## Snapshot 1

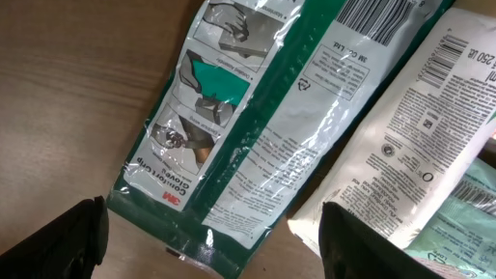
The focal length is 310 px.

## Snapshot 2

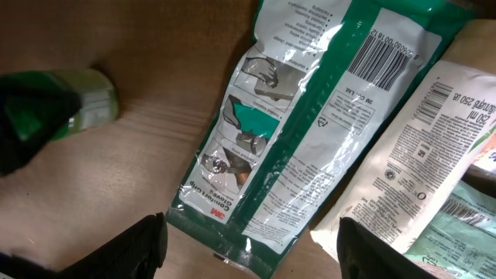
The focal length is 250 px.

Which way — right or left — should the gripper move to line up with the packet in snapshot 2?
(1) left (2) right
2
